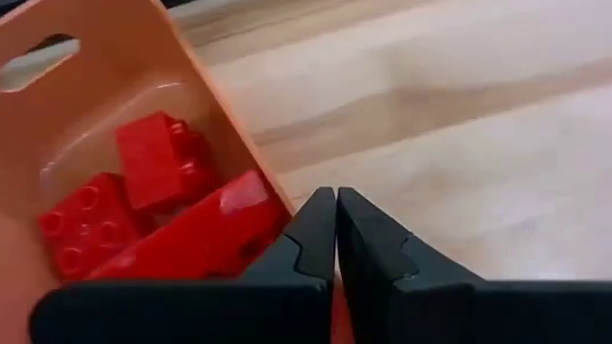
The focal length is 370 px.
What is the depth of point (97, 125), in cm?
17.0
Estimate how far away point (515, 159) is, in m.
0.150
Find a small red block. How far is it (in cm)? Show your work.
Pixel: (172, 177)
Opposite edges: (151, 115), (178, 202)
Apparent span = √((178 - 151)² + (202 - 115)²) = 91 px
Real span ≈ 3.6 cm
Depth = focal length × real span / apparent span = 370 × 3.6 / 91 = 14.6 cm
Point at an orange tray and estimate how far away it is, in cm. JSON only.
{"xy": [24, 143], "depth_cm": 15.9}
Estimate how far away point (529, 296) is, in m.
0.035
